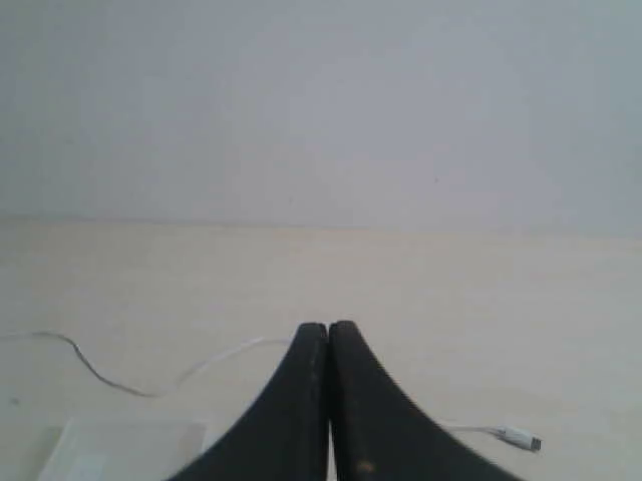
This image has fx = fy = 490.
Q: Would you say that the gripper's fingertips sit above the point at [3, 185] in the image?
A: No
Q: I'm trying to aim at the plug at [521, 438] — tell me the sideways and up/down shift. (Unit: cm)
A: 15.6 cm right; 21.8 cm down
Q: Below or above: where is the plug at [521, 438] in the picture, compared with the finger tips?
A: Below
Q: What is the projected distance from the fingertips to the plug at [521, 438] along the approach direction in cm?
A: Roughly 20.0 cm
